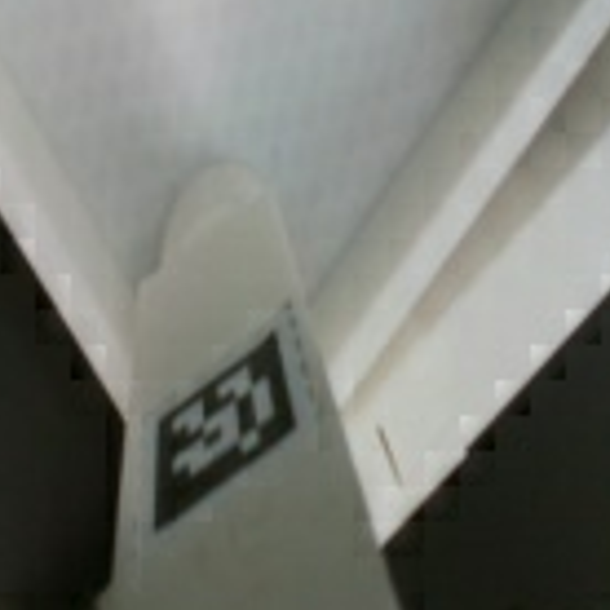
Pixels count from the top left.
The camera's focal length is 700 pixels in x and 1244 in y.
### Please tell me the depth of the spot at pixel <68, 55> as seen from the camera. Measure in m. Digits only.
0.161

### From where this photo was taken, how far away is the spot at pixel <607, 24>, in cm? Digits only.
16.0

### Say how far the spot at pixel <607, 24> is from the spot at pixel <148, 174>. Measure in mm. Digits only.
107

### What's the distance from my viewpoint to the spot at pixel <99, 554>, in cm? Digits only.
18.9

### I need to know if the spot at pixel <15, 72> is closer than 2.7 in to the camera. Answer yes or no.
No.

